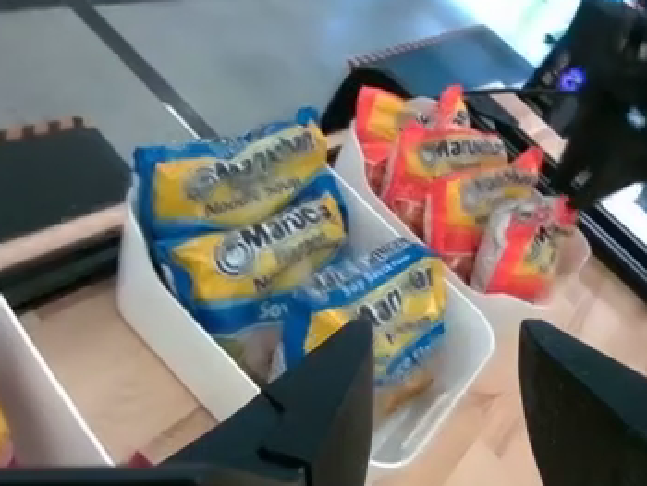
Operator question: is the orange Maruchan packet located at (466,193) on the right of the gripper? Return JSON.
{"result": true}
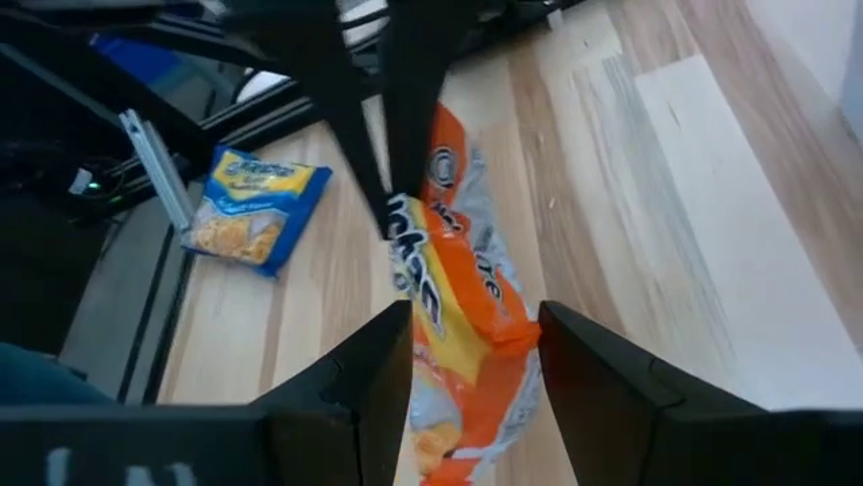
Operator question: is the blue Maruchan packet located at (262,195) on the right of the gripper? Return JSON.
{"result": false}
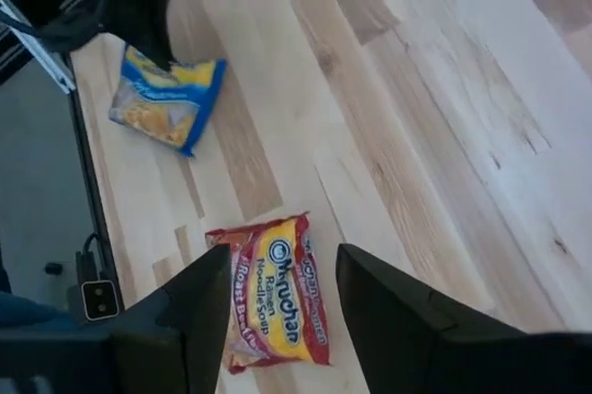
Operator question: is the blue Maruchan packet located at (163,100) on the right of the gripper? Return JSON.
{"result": false}
